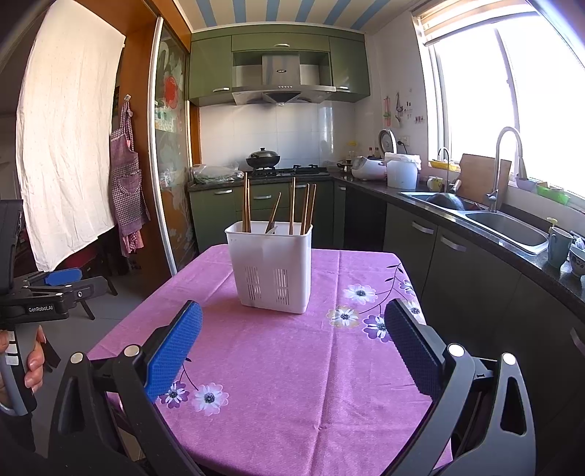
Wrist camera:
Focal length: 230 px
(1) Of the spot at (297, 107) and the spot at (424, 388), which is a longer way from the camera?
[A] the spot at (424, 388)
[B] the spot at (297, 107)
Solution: [B] the spot at (297, 107)
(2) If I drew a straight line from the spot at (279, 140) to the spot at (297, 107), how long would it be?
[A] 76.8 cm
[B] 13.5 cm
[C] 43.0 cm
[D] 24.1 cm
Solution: [C] 43.0 cm
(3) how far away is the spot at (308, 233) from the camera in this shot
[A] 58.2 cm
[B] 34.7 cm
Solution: [B] 34.7 cm
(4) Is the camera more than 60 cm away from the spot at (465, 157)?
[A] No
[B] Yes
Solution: [B] Yes
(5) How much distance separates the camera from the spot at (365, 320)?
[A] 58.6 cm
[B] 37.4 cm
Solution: [B] 37.4 cm
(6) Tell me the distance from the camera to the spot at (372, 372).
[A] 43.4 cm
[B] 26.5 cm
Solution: [B] 26.5 cm
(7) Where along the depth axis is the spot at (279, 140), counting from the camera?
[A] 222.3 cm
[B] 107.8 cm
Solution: [A] 222.3 cm
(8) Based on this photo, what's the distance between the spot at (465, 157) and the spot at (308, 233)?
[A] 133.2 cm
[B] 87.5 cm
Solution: [A] 133.2 cm
